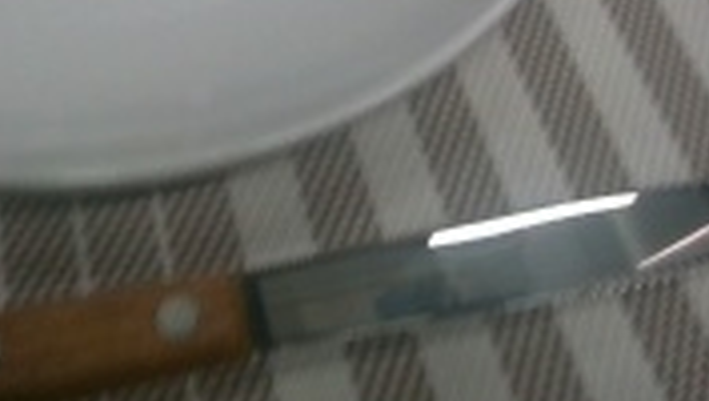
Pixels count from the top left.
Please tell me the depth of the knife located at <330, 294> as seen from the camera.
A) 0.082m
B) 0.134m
B
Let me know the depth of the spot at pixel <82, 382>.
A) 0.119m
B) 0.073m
A
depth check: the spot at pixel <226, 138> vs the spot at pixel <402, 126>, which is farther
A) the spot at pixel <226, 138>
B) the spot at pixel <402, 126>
B
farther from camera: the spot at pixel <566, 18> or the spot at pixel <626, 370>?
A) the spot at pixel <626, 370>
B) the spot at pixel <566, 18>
B
